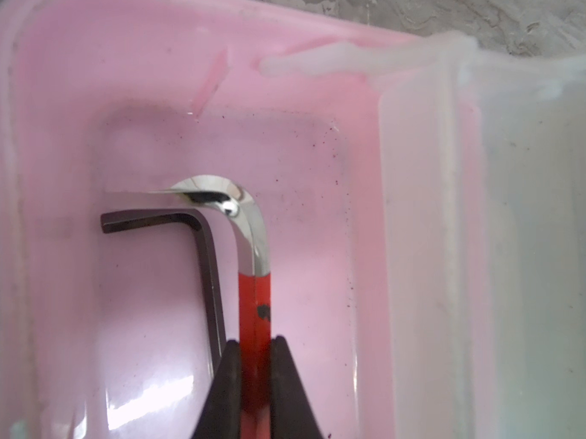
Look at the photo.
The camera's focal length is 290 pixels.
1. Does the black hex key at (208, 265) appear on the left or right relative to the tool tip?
Left
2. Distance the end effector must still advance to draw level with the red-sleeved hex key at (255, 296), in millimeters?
5 mm
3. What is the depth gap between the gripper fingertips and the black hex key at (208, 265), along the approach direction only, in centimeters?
4.5 cm
